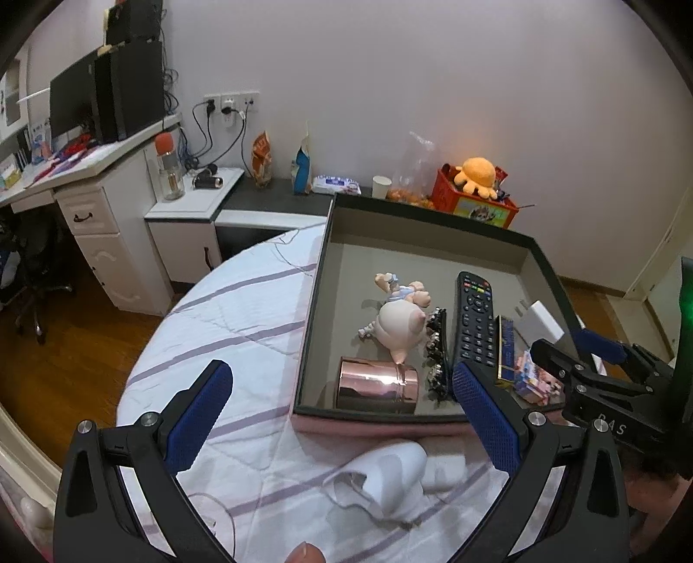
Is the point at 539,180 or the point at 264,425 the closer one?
the point at 264,425

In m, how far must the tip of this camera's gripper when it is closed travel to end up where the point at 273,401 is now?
0.090

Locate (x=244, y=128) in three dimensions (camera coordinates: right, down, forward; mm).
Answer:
(-392, -640, 908)

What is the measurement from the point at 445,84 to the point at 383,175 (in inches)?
19.29

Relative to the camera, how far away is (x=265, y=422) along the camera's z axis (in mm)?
171

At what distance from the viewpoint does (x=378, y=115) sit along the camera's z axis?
0.882m

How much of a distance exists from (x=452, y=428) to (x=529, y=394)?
10.8 cm

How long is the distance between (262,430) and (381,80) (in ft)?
3.549

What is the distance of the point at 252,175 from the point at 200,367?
1.084 m

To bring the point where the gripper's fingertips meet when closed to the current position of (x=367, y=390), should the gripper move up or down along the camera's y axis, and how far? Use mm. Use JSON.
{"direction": "down", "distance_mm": 30}

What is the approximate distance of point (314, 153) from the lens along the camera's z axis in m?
1.006

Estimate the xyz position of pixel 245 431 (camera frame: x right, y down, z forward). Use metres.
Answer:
(-0.068, 0.106, 0.163)

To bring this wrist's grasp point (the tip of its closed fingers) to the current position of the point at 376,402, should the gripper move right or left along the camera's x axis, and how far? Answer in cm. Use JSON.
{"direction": "right", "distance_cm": 2.2}

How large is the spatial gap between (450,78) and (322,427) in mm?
1148

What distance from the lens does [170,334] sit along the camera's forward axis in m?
0.206

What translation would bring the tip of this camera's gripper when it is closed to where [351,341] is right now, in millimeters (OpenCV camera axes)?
(10, 14, 96)

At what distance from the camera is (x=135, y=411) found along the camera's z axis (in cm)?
15.1

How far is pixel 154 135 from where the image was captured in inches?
28.27

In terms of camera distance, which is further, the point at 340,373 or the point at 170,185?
the point at 170,185

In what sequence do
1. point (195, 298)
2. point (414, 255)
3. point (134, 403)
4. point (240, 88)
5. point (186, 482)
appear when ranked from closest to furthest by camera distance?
point (186, 482) < point (134, 403) < point (195, 298) < point (414, 255) < point (240, 88)

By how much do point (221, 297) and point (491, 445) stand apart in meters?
0.245

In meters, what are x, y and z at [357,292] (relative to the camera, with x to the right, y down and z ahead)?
(0.017, 0.007, 0.265)

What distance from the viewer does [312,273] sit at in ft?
0.917

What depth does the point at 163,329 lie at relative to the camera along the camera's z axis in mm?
211

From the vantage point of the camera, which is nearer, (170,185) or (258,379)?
(258,379)

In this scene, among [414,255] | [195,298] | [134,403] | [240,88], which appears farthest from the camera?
[240,88]

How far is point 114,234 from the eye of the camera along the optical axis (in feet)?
2.119
